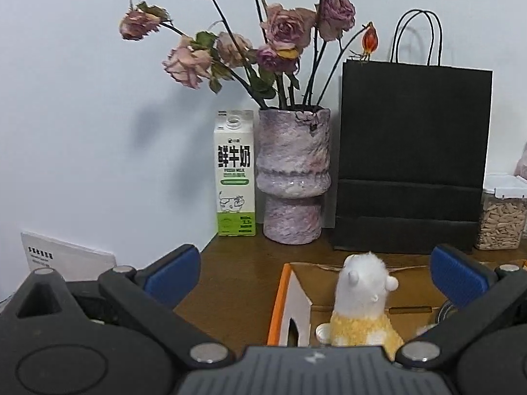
(1) If the camera were focused on the fluffy white-and-yellow plush toy, would switching to the white lid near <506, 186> mean focusing farther away?
Solution: yes
(2) Suppose the picture is rotated 270 degrees clockwise. Is the fluffy white-and-yellow plush toy then in the bottom or top half?
Solution: top
(3) Starting at the middle of the photo, does the path to the fluffy white-and-yellow plush toy head towards or away from the right border?
Solution: towards
(4) Does the white lid appear somewhere other than right of the photo's centre?
Solution: no
(5) Which way should a virtual pan shift the view, left or right, so that the black paper bag near <414, 125> drifts toward the edge?
Solution: left
